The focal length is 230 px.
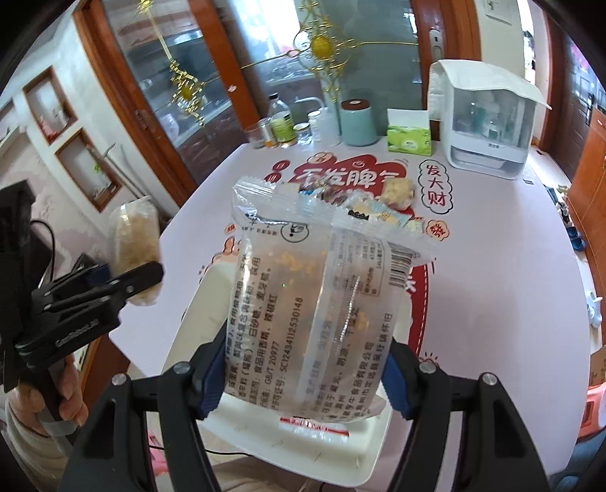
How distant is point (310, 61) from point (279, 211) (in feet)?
2.409

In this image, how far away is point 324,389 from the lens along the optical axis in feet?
0.285

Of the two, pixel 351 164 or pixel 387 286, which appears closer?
pixel 387 286

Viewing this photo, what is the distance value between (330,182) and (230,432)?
1.821 feet

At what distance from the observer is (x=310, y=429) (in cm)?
25.8

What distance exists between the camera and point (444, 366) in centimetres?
26.2

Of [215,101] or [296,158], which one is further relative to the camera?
[215,101]

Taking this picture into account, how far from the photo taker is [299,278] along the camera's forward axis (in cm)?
9.0

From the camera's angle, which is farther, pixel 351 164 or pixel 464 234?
pixel 351 164

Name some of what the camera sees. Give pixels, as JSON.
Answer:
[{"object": "small red-and-white packet", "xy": [313, 425]}, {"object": "clear printed snack packet", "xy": [317, 303]}]

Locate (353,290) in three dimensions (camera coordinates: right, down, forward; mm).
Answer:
(19, 12, 89)

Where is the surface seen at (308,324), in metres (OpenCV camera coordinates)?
(0.002, 0.025, 0.088)

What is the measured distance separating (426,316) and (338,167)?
0.444 m

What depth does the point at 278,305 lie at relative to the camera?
89mm

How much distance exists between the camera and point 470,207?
0.403m

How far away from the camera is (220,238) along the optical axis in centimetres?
53.1

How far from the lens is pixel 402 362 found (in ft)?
0.262

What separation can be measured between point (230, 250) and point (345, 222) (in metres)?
0.437
